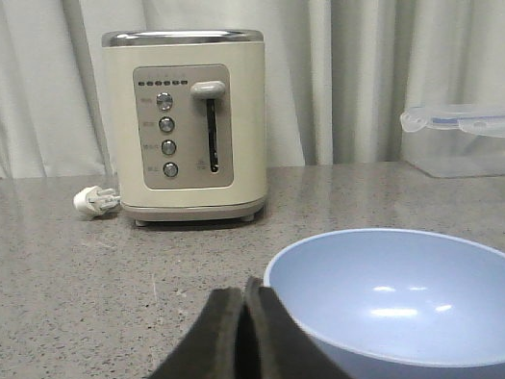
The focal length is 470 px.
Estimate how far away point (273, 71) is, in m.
0.67
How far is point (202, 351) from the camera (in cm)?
8.4
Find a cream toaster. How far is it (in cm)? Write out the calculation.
Location: (188, 125)
Edges: (114, 129), (266, 125)
Size in the image = √((266 - 114)² + (129 - 125)²) = 152 px
Physical size ≈ 14.1 cm
Depth = focal length × physical size / size in the image = 470 × 14.1 / 152 = 43.6 cm
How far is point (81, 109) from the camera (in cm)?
66.9
